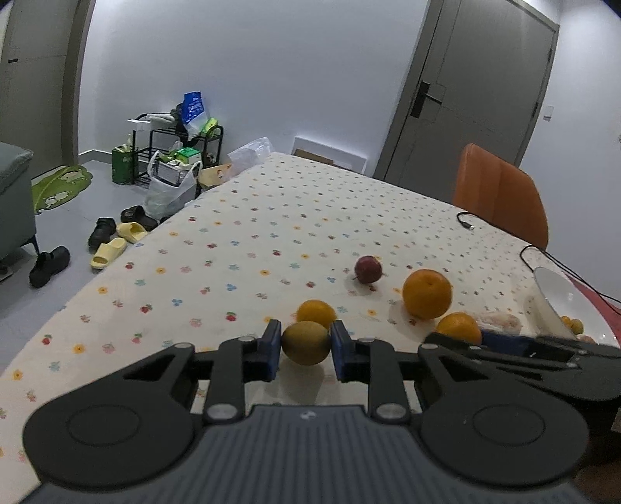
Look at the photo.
| the point at (230, 371) camera distance | 8 cm |
| real distance the point at (432, 396) to the point at (162, 312) | 16 cm |
| the point at (264, 81) to the point at (439, 281) dist | 171 cm |
